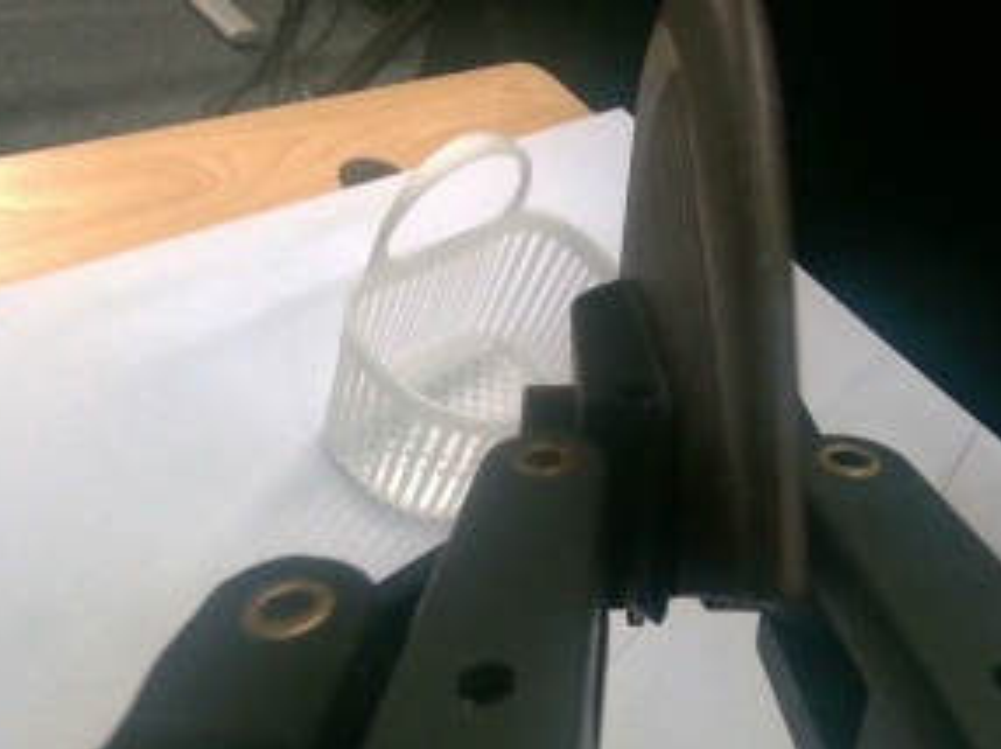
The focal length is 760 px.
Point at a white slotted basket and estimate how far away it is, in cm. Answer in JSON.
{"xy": [456, 337], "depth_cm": 40.0}
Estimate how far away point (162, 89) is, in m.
1.358
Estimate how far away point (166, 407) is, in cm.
32.6
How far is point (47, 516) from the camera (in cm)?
28.2
